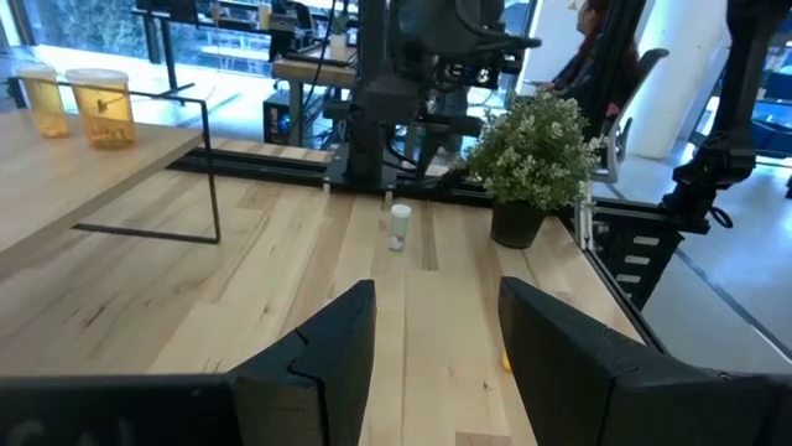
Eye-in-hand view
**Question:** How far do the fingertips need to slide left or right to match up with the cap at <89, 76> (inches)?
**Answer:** left 10.9in

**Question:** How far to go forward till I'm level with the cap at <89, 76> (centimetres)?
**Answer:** 26.6cm

